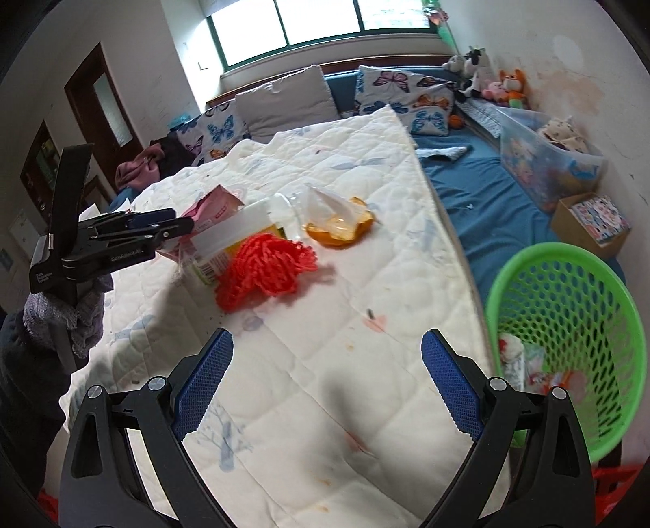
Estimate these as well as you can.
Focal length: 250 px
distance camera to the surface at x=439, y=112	111.5 centimeters
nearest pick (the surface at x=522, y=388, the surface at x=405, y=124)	The surface at x=522, y=388
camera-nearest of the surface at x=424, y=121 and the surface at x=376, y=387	The surface at x=376, y=387
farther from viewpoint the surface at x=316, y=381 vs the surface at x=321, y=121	The surface at x=321, y=121
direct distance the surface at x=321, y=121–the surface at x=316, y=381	149.1 centimeters
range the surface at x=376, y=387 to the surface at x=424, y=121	136.8 centimeters
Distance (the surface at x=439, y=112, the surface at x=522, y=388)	139.0 centimeters
